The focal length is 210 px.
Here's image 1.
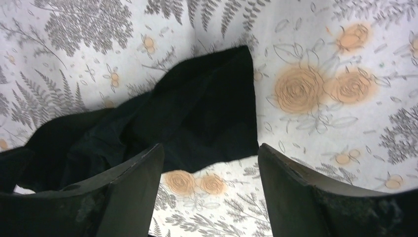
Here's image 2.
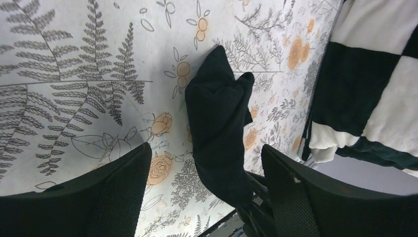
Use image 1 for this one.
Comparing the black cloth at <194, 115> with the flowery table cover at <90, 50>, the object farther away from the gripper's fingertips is the flowery table cover.
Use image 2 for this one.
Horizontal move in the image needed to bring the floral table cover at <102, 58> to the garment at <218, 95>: right.
